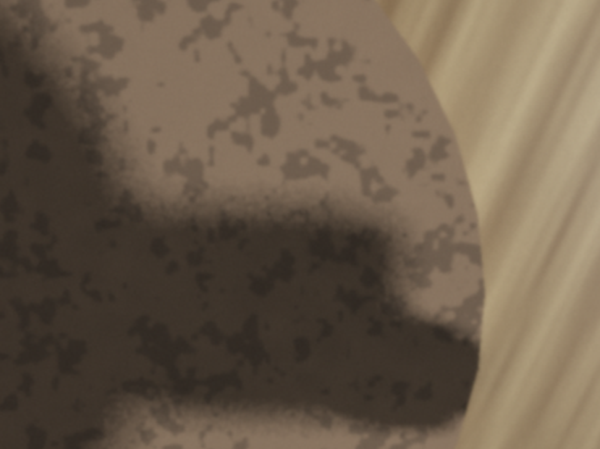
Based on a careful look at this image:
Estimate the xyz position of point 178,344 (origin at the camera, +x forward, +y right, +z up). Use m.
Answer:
(0.122, -0.014, -0.014)

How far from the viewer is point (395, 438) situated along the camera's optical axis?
124mm

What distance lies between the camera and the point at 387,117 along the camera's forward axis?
4.53 inches

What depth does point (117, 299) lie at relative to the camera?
12.1 centimetres

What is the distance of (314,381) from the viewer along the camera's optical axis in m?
0.123

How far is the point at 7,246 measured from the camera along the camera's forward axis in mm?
120

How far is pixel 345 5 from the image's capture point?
113 millimetres

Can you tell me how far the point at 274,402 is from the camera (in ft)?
0.405

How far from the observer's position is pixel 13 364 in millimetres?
123

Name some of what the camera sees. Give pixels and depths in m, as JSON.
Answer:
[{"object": "coaster", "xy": [34, 226], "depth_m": 0.120}]
